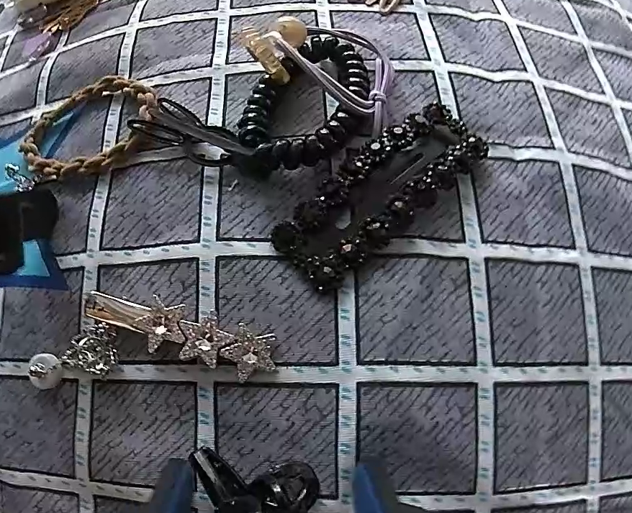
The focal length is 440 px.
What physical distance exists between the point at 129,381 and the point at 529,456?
131 millimetres

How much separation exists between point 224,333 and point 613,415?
0.134 metres

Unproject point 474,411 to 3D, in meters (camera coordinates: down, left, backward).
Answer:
(0.044, -0.049, -0.123)

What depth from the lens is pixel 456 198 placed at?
5.75 inches

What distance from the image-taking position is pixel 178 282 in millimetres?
139

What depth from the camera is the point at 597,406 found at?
0.399ft

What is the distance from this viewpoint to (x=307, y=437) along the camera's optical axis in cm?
12.2

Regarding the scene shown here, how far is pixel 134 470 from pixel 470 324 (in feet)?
0.379

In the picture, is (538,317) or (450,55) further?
(450,55)

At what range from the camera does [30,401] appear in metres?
0.127

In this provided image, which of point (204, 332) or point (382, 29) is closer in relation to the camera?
point (204, 332)

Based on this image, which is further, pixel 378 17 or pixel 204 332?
pixel 378 17

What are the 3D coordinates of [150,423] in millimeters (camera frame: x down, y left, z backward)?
(51, 52, -124)

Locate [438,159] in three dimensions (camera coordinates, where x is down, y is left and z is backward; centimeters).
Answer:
(-3.4, -4.1, -14.2)

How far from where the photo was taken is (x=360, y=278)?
0.137 meters

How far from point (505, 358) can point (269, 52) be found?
0.400ft

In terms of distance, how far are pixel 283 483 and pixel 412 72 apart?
155mm

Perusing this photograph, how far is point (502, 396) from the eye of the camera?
12.4 centimetres

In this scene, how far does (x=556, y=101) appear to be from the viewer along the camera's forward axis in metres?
0.160

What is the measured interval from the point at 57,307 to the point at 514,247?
159 mm

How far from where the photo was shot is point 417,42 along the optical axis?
0.170 metres
